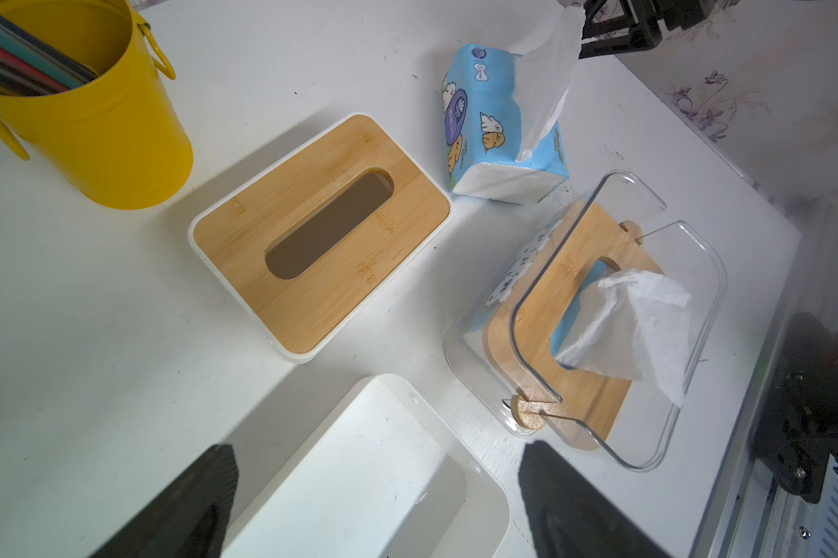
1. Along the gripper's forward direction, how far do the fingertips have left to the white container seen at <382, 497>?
approximately 3.6 in
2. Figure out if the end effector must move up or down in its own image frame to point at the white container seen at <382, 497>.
down
